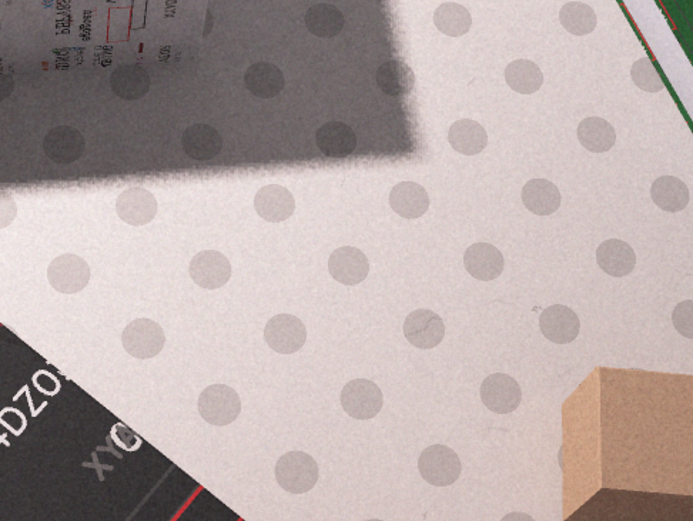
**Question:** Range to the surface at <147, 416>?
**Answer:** 59.4 cm or so.

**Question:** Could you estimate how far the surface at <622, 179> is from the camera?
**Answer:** 65.4 cm.

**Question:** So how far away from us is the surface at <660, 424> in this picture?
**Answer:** Looks like 57.4 cm.

